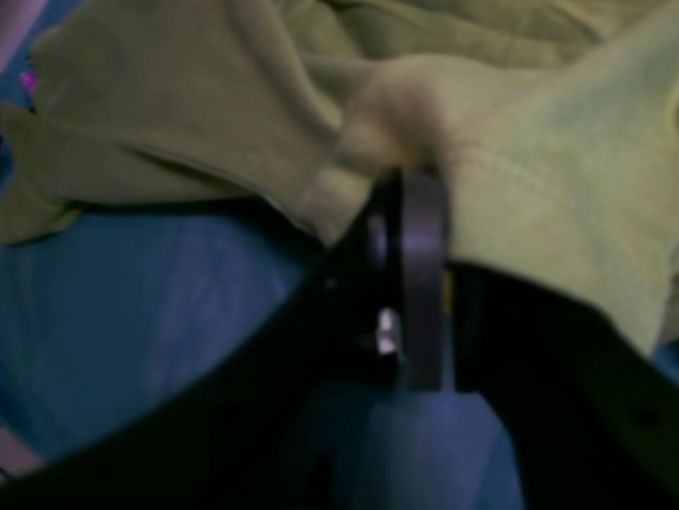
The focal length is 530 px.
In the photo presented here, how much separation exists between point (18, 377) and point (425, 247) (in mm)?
392

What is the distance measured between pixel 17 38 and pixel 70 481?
2.238ft

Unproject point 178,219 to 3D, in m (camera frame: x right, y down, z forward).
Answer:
(-0.082, -0.020, 0.300)

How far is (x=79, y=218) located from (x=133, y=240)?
60 mm

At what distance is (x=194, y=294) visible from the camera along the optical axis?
0.289m

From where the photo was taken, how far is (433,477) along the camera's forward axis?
6.88 inches

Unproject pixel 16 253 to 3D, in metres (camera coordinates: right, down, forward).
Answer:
(-0.230, -0.003, 0.436)

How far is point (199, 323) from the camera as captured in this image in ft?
0.923

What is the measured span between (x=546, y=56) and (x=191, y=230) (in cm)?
20.4

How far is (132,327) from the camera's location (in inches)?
12.61

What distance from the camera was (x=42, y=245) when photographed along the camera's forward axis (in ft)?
1.340

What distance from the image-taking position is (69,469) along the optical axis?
56 millimetres

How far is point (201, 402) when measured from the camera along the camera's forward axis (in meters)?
0.064

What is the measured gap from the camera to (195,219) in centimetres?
29.2

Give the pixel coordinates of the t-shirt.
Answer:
[555, 151]
